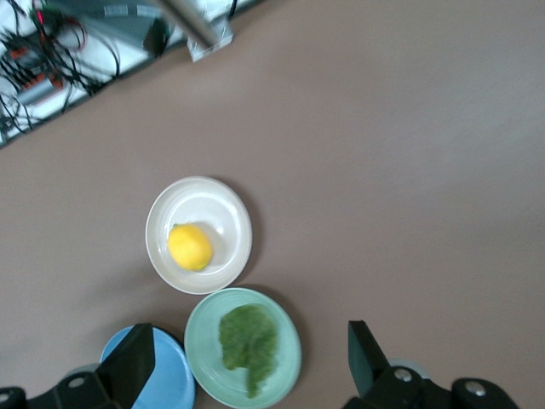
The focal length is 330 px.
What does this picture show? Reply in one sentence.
A robot's gripper is above a brownish surface with three round dishes, one holding a lemon and another a green leaf, with tangled wires in a corner.
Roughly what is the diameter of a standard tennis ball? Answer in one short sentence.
A standard tennis ball is about 6.7 cm in diameter.
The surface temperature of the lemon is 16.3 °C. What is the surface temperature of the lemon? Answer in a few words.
16.3 °C
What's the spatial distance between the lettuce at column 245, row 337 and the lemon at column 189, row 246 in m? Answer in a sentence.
The straight-line distance between the lettuce at column 245, row 337 and the lemon at column 189, row 246 is 0.176 m.
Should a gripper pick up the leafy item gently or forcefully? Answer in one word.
Gently
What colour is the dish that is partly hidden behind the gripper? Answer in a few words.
Bright blue
